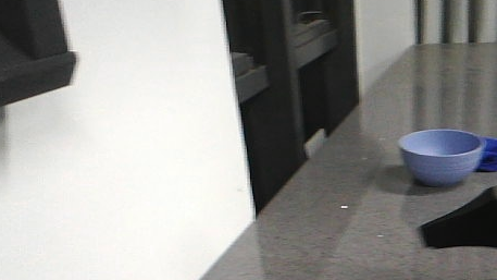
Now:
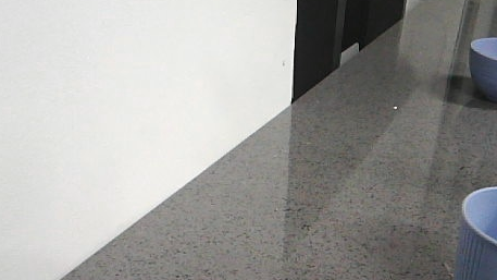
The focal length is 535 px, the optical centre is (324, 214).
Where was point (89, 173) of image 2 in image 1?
out of view
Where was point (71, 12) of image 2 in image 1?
[57, 215]
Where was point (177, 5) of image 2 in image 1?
[140, 180]
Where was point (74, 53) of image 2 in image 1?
[62, 244]
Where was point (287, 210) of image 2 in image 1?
out of view
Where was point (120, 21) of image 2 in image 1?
[95, 208]
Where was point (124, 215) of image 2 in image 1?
out of view
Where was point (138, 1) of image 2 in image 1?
[108, 189]
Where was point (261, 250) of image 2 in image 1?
out of view
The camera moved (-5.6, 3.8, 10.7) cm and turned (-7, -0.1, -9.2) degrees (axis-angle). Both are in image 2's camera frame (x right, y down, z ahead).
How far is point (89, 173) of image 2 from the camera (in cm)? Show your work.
In image 1: out of view, so can't triangulate
Depth by eye ≈ 39.9 cm
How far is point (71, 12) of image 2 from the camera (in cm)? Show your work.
In image 1: (57, 215)
Lens distortion: small
Corrected for the turn = (57, 215) rotated by (7, 0.1, 9.2) degrees = (64, 106)
Parallax in y = 106 − 12 = 94 px
Pixels from centre = 106 − 214 = -108 px
Depth = (focal length × move down − pixels from centre × move ahead) / parallax = (535 × 3.8 − (-108) × 10.7) / 94 = (2033 − (-1155.6)) / 94 = 3188.6 / 94 = 33.9 cm
